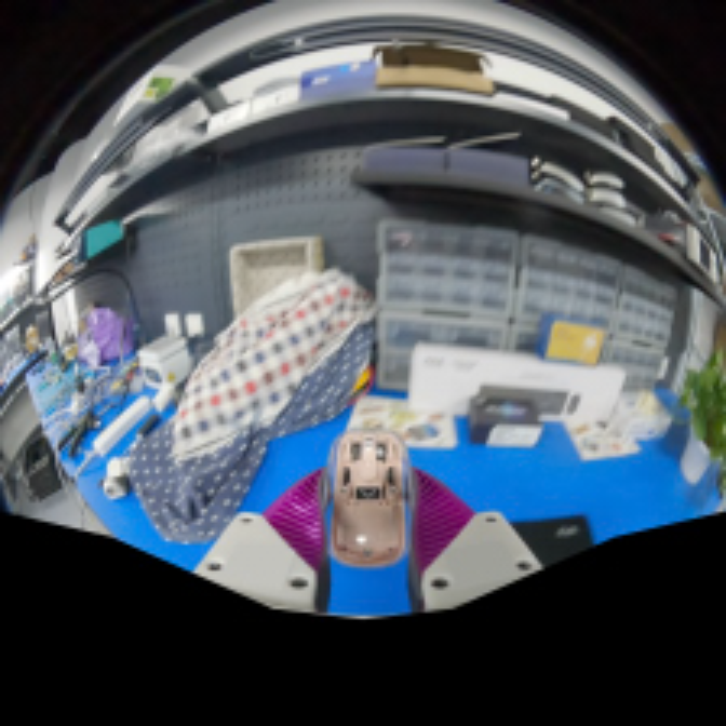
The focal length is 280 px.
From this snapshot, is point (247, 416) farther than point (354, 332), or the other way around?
point (354, 332)

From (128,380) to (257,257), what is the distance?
587 millimetres

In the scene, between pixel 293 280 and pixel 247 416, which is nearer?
pixel 247 416

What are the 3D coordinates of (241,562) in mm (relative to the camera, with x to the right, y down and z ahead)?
(-39, 64, 67)

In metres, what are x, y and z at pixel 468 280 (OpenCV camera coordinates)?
(0.216, -0.169, 0.541)

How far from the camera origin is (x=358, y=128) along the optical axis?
56.7 cm

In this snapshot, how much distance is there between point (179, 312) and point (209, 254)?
0.995ft

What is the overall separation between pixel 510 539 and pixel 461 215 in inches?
28.51

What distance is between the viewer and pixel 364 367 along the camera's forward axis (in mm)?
625

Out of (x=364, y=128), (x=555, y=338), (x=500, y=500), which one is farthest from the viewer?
(x=364, y=128)

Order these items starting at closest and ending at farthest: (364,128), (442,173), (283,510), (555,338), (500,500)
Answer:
(283,510), (442,173), (500,500), (555,338), (364,128)

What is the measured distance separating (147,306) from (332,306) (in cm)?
103.8

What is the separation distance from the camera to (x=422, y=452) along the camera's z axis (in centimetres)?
49.3

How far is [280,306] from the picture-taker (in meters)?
0.608

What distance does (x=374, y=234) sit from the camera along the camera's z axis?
69.7cm

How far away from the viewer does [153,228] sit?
2.772 feet

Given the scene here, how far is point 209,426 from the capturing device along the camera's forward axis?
1.452 feet

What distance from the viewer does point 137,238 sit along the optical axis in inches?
34.88

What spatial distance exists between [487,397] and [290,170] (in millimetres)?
790

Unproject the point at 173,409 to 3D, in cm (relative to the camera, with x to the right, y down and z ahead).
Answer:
(-48.5, 12.2, 59.7)

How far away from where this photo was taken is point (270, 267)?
0.781 meters

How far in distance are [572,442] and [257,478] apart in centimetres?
63.2

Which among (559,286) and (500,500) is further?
(559,286)
